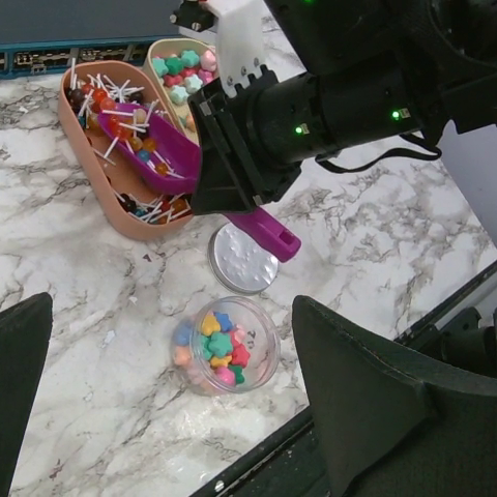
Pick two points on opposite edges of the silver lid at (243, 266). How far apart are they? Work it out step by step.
Actual size ≈ 8.2 cm
Opposite edges: (210, 239), (268, 286)
Apparent size = √((268 − 210)² + (286 − 239)²) = 75 px
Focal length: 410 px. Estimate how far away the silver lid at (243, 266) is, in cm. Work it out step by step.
Distance = focal length × actual size ÷ apparent size = 410 × 8.2 ÷ 75 = 44.8 cm
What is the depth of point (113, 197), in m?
0.373
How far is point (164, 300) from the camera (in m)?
0.400
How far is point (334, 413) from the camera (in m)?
0.107
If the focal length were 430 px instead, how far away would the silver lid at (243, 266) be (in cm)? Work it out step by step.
Distance = focal length × actual size ÷ apparent size = 430 × 8.2 ÷ 75 = 47.0 cm
